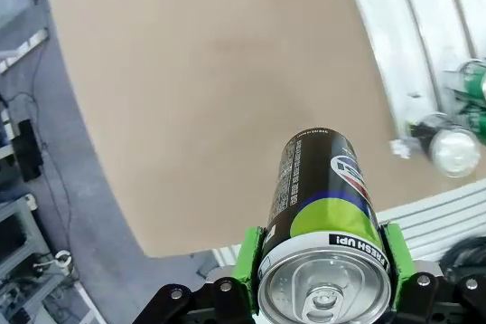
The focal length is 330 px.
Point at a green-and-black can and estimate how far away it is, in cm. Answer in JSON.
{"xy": [322, 274], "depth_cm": 10.8}
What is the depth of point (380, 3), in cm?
40.5
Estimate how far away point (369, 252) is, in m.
0.105
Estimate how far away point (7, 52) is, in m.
1.357
